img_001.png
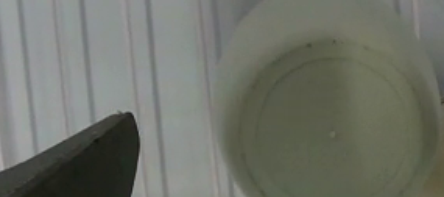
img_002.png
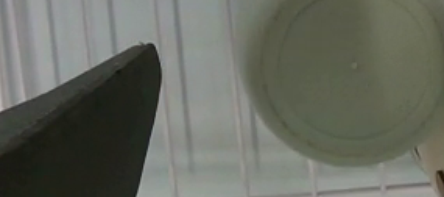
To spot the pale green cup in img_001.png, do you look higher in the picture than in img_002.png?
no
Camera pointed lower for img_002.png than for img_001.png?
yes
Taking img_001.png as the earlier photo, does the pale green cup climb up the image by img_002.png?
yes
